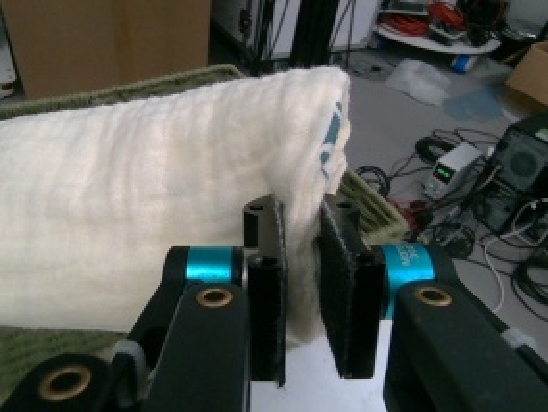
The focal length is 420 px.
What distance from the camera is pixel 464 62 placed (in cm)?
248.8

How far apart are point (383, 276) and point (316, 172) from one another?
3.4 cm

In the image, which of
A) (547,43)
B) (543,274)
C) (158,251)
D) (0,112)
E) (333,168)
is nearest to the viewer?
(333,168)

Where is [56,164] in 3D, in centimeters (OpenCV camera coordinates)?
(-6.9, -1.3, 12.9)

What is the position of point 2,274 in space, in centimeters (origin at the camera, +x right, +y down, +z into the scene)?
(-8.5, 2.1, 12.5)

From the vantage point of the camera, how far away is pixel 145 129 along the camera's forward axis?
0.417 ft

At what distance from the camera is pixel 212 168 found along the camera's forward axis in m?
0.120

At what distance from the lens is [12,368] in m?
0.287

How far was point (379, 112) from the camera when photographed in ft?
6.707

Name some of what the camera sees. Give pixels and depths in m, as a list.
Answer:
- cloth [77,235]: 0.124 m

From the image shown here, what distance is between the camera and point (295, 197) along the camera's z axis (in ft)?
0.325

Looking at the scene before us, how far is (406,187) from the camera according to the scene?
5.376 ft

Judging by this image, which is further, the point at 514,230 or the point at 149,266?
the point at 514,230

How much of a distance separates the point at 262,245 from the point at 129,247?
0.063 meters

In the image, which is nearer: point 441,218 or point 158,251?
point 158,251

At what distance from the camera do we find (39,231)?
124 mm

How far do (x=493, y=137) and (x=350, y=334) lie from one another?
221.6cm

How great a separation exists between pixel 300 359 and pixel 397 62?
2454 mm
